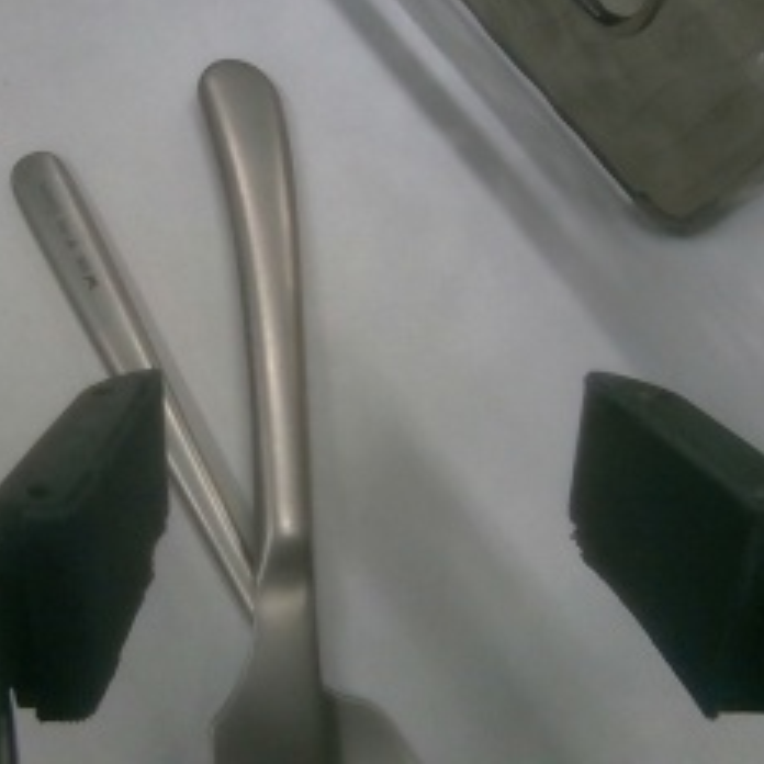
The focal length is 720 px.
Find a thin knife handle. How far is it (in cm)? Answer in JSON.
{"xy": [57, 212], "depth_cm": 16.1}
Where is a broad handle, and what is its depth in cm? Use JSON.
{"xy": [242, 100], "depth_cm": 16.2}
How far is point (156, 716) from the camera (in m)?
0.137
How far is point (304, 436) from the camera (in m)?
0.145
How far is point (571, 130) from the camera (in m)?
0.162
